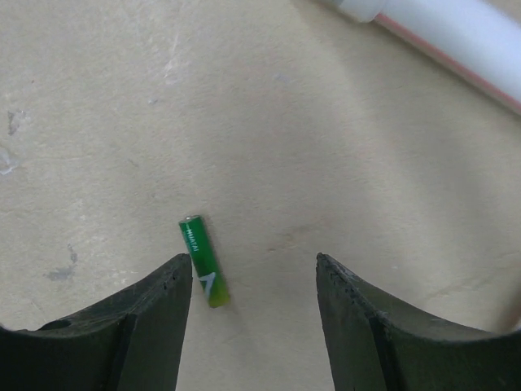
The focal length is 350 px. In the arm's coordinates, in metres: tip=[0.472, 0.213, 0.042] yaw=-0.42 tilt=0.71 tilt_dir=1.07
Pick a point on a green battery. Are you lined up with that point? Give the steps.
Green battery: pixel (193, 230)
Spot straight below the gripper: (251, 250)
Error right in the image ≈ -0.026 m
Error up in the image ≈ 0.010 m
Image right, in the arm's axes = (cos(yaw), sin(yaw)) = (cos(-0.42), sin(-0.42)) = (0.913, -0.408)
Image up, in the arm's axes = (-sin(yaw), cos(yaw)) = (0.408, 0.913)
Move = error right × image right + error up × image up = -0.026 × (0.913, -0.408) + 0.010 × (0.408, 0.913) = (-0.020, 0.020) m
Target = tip + move = (0.472, 0.213) + (-0.020, 0.020) = (0.452, 0.233) m
Distance to move = √((-0.020)² + 0.020²) = 0.028 m
Lined up (within 0.02 m)? 0.028 ≥ 0.02, so no
